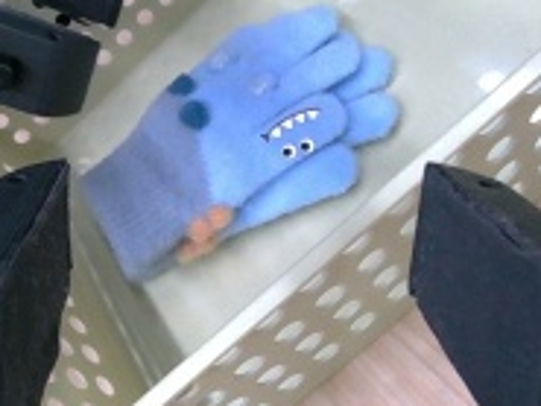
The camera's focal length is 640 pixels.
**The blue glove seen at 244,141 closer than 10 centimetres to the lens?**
no

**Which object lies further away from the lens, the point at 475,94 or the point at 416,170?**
the point at 475,94

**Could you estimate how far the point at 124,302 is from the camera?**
approx. 27.2 centimetres

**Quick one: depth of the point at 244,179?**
approx. 24.6 centimetres

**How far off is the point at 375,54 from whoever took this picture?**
approx. 26.3 centimetres

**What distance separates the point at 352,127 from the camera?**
approx. 25.4 centimetres

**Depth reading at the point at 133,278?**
approx. 27.5 centimetres

